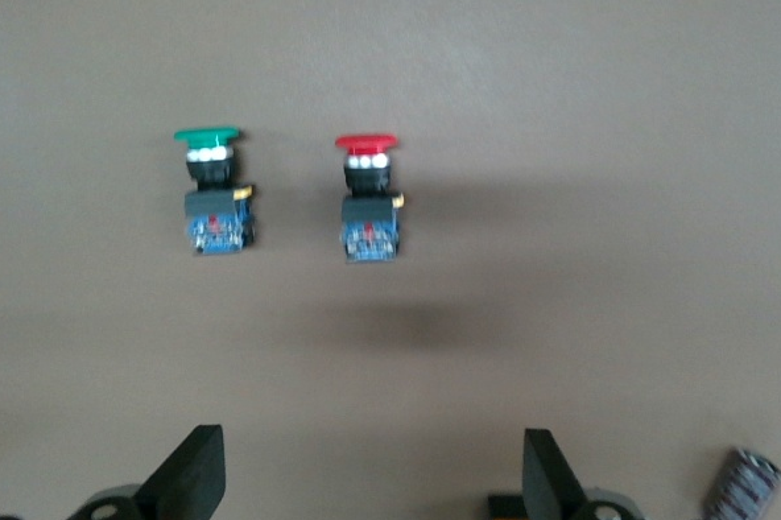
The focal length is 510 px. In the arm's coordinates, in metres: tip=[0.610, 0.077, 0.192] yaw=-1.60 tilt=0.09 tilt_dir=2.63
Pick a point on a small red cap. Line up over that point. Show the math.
Small red cap: at (358, 144)
Spot straight below the gripper: (405, 285)
Error right in the picture ~ -0.027 m
Error up in the picture ~ 0.096 m
Picture right, in the arm's axes = (cos(yaw), sin(yaw)) = (cos(-1.60), sin(-1.60)) = (-0.029, -1.000)
Picture up, in the arm's axes = (-sin(yaw), cos(yaw)) = (1.000, -0.029)
Move = error right * picture right + error up * picture up = -0.027 * (-0.029, -1.000) + 0.096 * (1.000, -0.029) = (0.097, 0.024) m
Goal = tip + move = (0.610, 0.077) + (0.097, 0.024) = (0.707, 0.101) m
Length of the move = sqrt(0.097**2 + 0.024**2) = 0.100 m
Lined up to begin with (within 0.02 m)? 0.100 >= 0.02, so no
